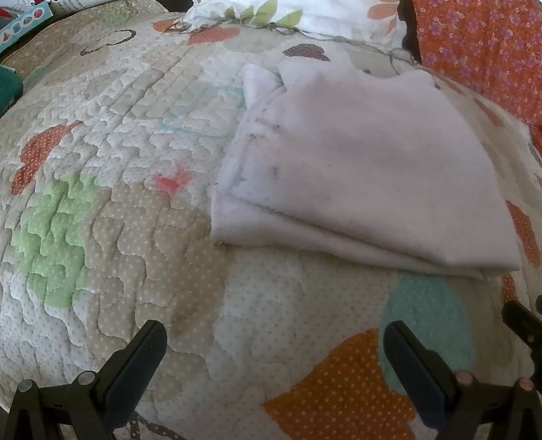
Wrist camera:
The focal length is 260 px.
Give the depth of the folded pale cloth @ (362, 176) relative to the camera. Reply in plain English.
From where the picture was taken, the folded pale cloth @ (362, 176) is about 14 cm away.

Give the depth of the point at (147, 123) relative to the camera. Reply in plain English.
From where the picture was taken, the point at (147, 123) is about 20 cm away.

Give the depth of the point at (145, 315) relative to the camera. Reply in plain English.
From where the picture was taken, the point at (145, 315) is about 12 cm away.

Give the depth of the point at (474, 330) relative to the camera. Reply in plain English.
From where the picture was taken, the point at (474, 330) is about 13 cm away.

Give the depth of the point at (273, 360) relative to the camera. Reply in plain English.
From where the picture was taken, the point at (273, 360) is about 11 cm away.

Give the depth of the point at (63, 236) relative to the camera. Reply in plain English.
From where the picture was taken, the point at (63, 236) is about 13 cm away.

